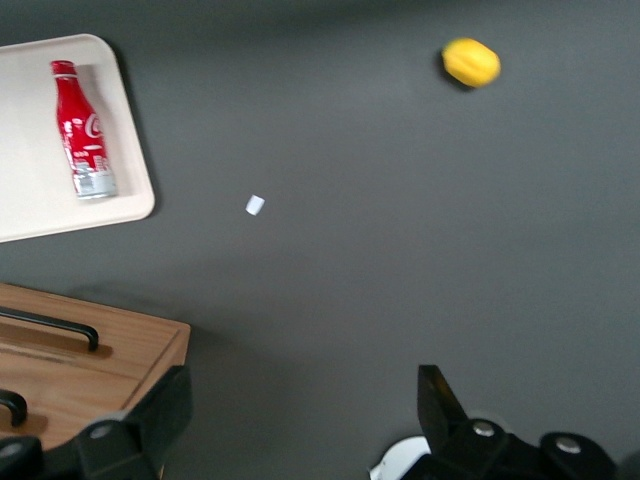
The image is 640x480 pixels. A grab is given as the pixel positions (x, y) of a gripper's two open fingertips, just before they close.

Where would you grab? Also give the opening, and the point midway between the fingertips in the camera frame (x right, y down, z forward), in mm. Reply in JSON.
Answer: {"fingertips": [[445, 86], [485, 40]], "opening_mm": 87, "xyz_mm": [211, -266, 575]}

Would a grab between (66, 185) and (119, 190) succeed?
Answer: No

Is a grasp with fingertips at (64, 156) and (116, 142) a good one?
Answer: Yes

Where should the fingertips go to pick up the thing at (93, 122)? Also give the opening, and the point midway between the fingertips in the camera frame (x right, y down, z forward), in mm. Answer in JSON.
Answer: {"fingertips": [[57, 134], [112, 130]], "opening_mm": 83, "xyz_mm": [-361, -163, 575]}

